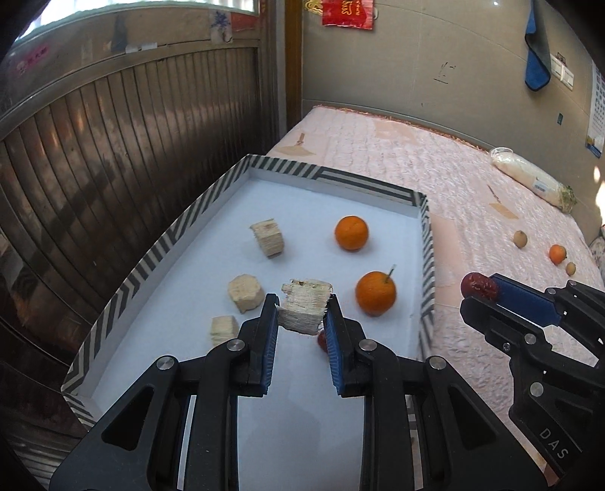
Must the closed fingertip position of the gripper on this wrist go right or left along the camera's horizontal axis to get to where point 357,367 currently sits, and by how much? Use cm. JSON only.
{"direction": "right", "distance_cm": 2.1}

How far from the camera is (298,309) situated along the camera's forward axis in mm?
105

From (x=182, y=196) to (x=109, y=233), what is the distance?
0.542ft

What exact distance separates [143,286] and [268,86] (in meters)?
0.62

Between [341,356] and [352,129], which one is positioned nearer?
[341,356]

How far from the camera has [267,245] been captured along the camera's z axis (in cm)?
19.4

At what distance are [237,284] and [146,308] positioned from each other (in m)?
0.09

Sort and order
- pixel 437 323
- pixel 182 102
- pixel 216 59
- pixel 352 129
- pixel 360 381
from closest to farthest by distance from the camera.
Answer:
pixel 360 381, pixel 437 323, pixel 182 102, pixel 216 59, pixel 352 129

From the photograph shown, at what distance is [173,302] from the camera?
0.17m

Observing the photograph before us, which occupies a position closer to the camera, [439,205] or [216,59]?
[439,205]

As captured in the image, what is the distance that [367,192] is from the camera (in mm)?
256

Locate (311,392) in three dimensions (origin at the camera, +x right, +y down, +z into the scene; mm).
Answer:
(8, 97, 134)

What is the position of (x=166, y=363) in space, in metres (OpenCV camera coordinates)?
(-0.045, 0.040, 0.063)

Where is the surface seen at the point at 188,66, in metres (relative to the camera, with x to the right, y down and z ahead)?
(-0.185, -0.304, 0.270)

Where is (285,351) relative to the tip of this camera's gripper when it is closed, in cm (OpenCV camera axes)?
(-0.9, 4.0, 2.3)

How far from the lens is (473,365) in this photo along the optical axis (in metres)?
0.14

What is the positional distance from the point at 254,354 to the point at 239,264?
13.5cm

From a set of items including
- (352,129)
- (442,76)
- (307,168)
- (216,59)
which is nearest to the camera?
(307,168)

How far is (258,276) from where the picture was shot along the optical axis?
7.73 inches

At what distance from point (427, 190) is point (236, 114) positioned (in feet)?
1.43

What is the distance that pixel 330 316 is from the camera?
0.326 feet

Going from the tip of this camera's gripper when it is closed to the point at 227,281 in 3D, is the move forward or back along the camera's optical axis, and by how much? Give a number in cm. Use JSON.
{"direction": "forward", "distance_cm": 6.1}

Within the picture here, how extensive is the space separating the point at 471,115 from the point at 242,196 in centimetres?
80.9

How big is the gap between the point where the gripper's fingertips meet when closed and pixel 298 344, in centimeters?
4.4

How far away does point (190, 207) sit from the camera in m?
0.20

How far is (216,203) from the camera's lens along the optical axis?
0.24m

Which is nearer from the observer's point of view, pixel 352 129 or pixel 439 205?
pixel 439 205
